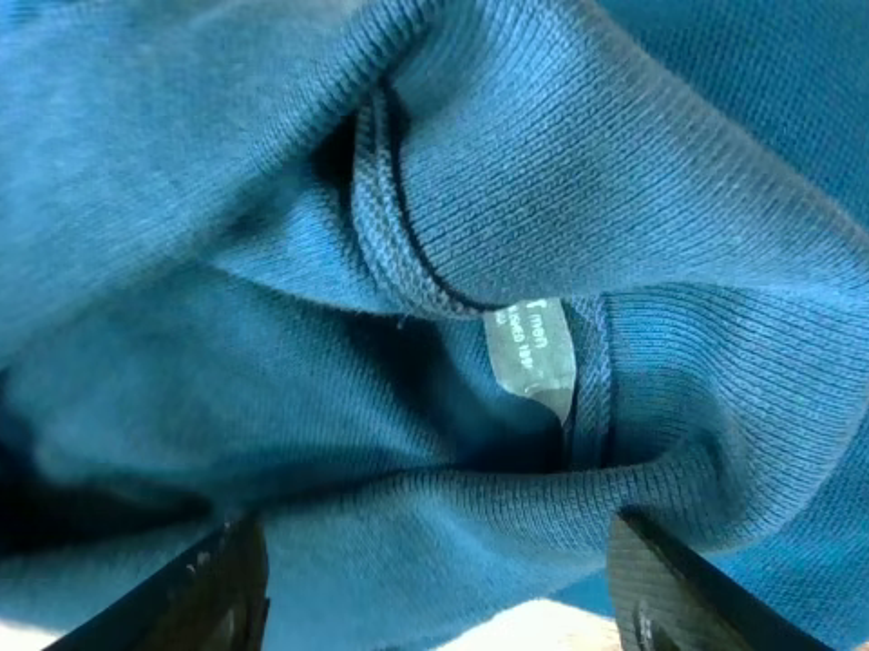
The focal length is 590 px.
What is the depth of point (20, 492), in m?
0.154
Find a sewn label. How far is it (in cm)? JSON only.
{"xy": [533, 344], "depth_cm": 11.6}
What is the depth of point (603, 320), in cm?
10.8
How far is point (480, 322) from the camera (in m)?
0.119
